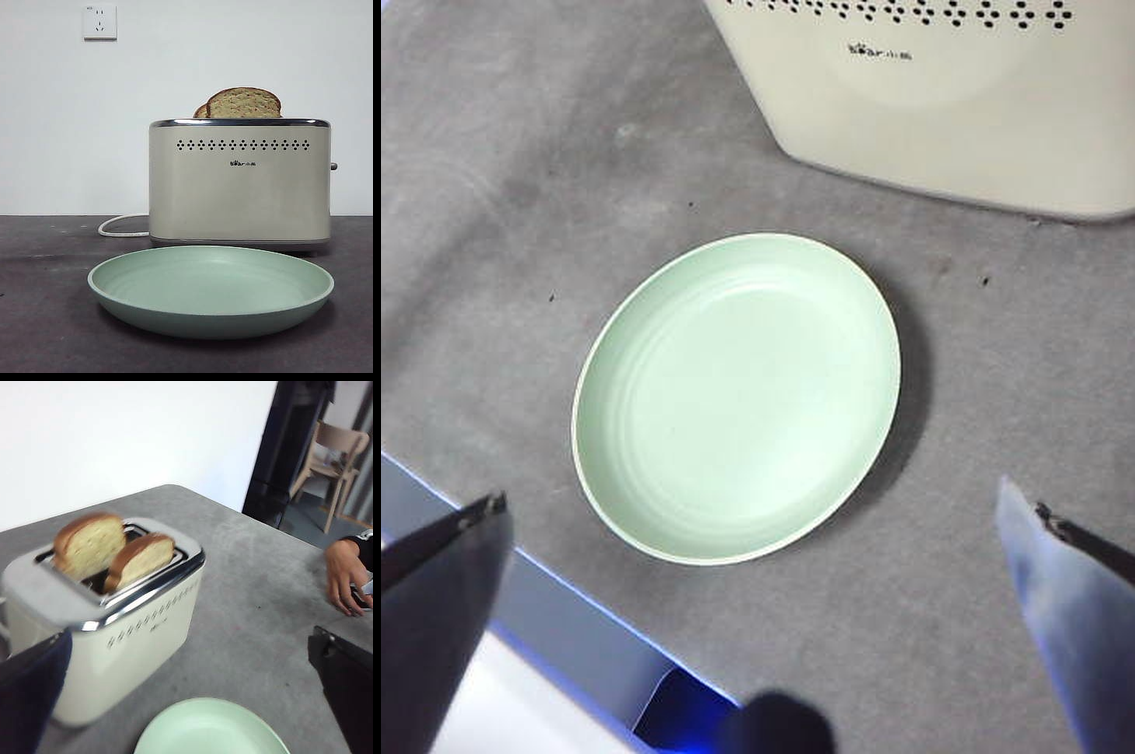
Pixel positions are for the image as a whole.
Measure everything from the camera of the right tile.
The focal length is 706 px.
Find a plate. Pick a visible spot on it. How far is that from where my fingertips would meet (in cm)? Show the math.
Where the fingertips would meet: pixel (762, 510), depth ≈ 13.4 cm
Plate: pixel (739, 395), depth ≈ 40.9 cm
Ahead = object depth − fingertip depth = 40.9 − 13.4 = 27.5 cm
Right of the fingertips ≈ -1.4 cm
Down from the fingertips ≈ -1.4 cm
Straight-line distance = √(ahead² + right² + down²) = √(27.5² + (-1.4)² + (-1.4)²) = 27.6 cm
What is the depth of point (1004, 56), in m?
0.291
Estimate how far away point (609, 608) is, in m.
0.395
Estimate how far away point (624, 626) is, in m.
0.388
